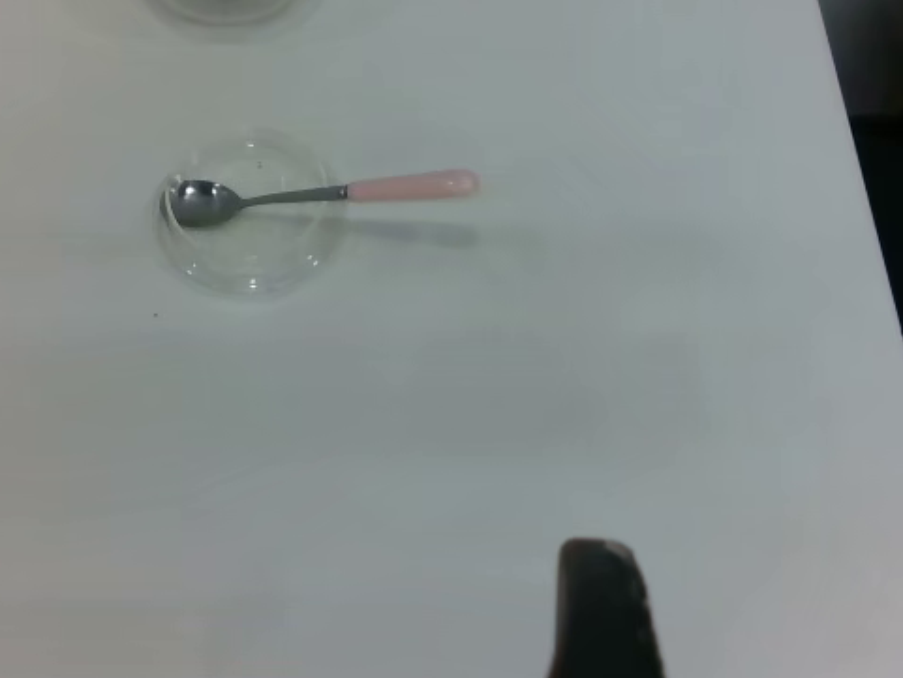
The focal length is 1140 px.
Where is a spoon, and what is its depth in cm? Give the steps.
Position in the image: (203, 203)
Endpoints: (169, 205), (475, 192)
Apparent size = sqrt((475 - 169)^2 + (205 - 192)^2) = 306 px
Actual size ≈ 14.1 cm
Distance = focal length * actual size / apparent size = 1140 * 14.1 / 306 = 52.5 cm
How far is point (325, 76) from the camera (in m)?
0.571
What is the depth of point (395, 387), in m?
0.494
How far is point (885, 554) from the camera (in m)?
0.468
